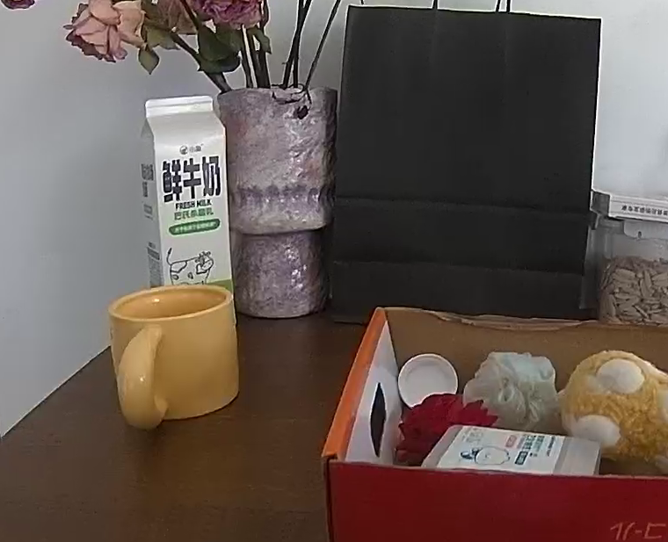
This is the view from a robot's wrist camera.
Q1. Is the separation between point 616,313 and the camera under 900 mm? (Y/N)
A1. Y

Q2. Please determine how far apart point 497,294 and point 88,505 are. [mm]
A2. 445

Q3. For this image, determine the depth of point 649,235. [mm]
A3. 597

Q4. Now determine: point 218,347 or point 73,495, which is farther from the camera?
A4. point 218,347

